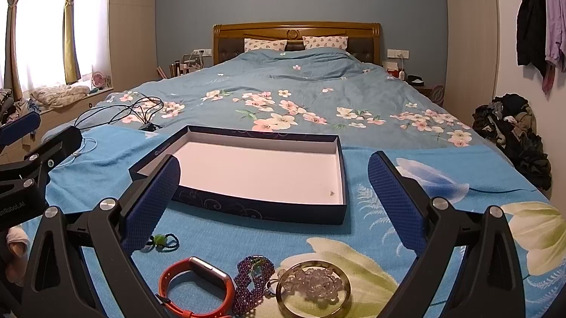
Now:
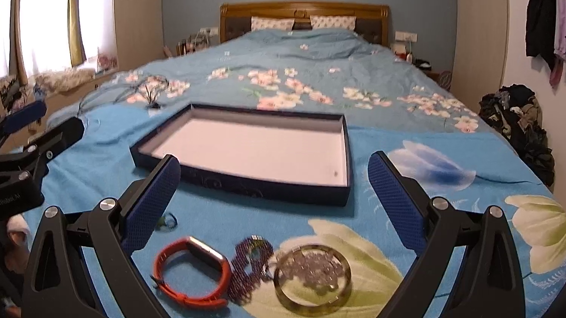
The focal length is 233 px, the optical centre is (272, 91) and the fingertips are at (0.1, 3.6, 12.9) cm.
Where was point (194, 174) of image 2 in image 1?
[194, 195]
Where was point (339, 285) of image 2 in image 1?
[339, 298]
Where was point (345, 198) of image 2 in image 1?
[342, 217]
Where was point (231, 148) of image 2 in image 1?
[229, 170]
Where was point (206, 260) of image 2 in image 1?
[210, 278]
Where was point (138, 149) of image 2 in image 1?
[137, 171]
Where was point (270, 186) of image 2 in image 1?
[269, 206]
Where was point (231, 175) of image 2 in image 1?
[230, 196]
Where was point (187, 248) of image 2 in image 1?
[190, 268]
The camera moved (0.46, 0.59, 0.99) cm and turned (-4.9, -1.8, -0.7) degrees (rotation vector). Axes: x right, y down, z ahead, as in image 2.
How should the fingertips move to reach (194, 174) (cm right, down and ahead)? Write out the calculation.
Match in image 1: (194, 195)
Lens distortion: too large to triangulate
Estimated depth ≈ 25.8 cm
Right of the camera ≈ -9.5 cm
Down from the camera ≈ 10.0 cm
Offset = (right, down, depth) - fingertips = (-9.5, 10.0, 25.8) - (0.1, 3.6, 12.9) = (-9.6, 6.4, 12.9) cm
Is that point where the fingertips would close? no
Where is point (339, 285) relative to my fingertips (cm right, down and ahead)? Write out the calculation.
Match in image 1: (339, 298)
Lens distortion: too large to triangulate
Estimated depth ≈ 13.4 cm
Right of the camera ≈ 5.4 cm
Down from the camera ≈ 15.8 cm
Offset = (right, down, depth) - fingertips = (5.4, 15.8, 13.4) - (0.1, 3.6, 12.9) = (5.3, 12.2, 0.5) cm
Is that point where the fingertips would close? no
